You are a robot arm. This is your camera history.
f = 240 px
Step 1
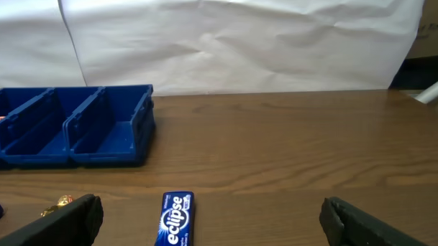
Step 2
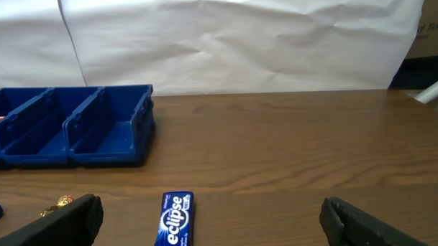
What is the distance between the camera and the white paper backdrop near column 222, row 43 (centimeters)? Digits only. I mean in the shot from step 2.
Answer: 56.3
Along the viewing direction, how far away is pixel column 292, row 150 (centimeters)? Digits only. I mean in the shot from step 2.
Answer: 41.4
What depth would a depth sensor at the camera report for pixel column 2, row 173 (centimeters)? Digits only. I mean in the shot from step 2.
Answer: 35.9
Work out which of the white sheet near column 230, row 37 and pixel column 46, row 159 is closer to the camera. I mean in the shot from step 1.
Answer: pixel column 46, row 159
